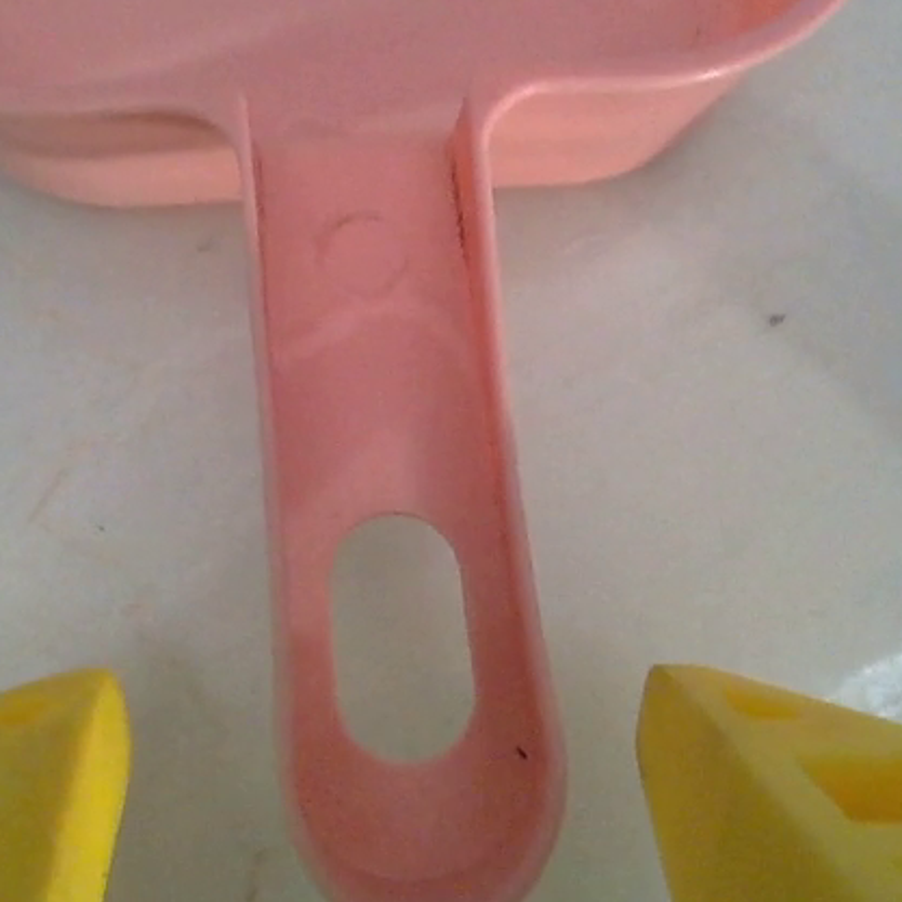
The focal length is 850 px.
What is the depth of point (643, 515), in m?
0.12
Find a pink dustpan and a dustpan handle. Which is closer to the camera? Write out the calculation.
Pink dustpan: pixel (360, 27), depth ≈ 13.1 cm
Dustpan handle: pixel (375, 288), depth ≈ 10.1 cm
Comparison: 10.1 < 13.1
Closer to the camera: dustpan handle
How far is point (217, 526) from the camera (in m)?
0.12
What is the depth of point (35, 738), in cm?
7.8
